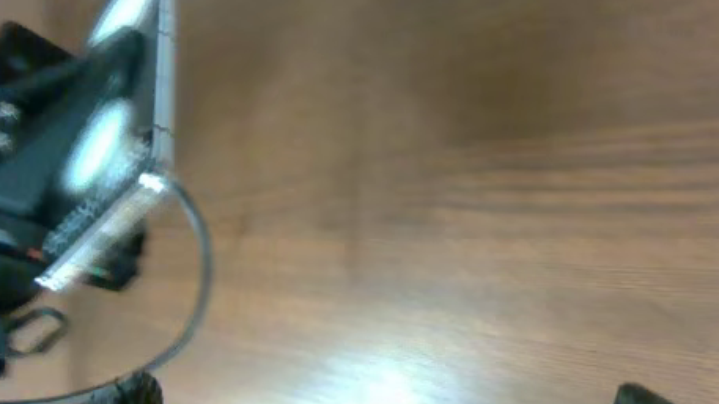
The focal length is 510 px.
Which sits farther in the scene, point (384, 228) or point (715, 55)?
point (384, 228)

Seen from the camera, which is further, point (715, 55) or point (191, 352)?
point (191, 352)

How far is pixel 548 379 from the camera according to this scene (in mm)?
255

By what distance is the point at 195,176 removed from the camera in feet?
1.715

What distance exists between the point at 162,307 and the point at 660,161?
530mm

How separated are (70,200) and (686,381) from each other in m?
0.268

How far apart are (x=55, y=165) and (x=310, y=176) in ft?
0.674

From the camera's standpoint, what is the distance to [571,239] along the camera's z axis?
9.66 inches

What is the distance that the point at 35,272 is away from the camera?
8.72 inches

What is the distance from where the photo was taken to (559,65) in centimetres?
24.9

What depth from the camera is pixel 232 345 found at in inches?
18.90

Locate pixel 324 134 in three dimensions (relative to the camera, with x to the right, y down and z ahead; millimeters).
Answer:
(-25, -49, 378)

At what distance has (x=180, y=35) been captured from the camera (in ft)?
1.781

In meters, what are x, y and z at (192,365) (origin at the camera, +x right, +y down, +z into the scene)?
(-0.174, 0.172, 0.539)

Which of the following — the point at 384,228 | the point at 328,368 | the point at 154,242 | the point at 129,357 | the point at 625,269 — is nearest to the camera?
the point at 625,269

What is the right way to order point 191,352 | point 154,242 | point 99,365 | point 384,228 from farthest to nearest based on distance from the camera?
point 99,365
point 154,242
point 191,352
point 384,228

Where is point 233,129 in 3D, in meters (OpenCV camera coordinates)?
(-0.112, -0.065, 0.469)

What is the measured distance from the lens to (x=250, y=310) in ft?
1.496

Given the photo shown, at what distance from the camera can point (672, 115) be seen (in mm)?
213

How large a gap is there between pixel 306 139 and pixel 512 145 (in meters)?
0.177

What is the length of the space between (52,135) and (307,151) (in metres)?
0.210

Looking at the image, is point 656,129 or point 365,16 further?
point 365,16

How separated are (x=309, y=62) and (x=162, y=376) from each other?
0.415 metres
